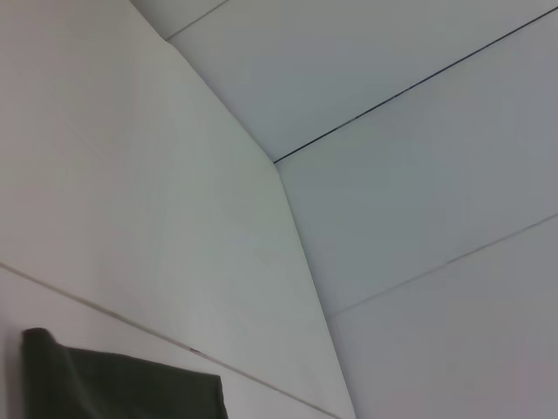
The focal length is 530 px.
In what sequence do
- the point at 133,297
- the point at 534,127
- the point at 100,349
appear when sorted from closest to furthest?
the point at 100,349, the point at 133,297, the point at 534,127

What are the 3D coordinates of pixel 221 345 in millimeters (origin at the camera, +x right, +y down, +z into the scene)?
(-53, 135, 543)

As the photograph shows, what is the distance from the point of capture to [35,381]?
315mm

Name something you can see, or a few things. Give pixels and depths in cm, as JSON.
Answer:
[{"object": "shirt", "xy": [113, 388], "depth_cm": 37.1}]

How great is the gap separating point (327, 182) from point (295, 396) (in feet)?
1.694

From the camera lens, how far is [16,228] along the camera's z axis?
1.184 ft

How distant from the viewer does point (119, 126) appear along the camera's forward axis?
0.567 meters

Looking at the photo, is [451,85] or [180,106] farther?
[451,85]

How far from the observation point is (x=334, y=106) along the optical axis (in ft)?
3.517

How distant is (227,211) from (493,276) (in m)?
0.435

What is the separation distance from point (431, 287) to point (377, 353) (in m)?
0.142

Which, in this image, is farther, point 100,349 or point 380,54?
point 380,54

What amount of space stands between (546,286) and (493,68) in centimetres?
43.7

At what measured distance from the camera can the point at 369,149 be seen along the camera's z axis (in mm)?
1065

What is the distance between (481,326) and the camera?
2.690 ft

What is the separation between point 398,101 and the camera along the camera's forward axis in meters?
1.081

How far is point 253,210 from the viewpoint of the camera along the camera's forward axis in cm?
85.9

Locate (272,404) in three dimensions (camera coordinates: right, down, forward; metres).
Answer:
(-0.001, 0.214, 0.595)
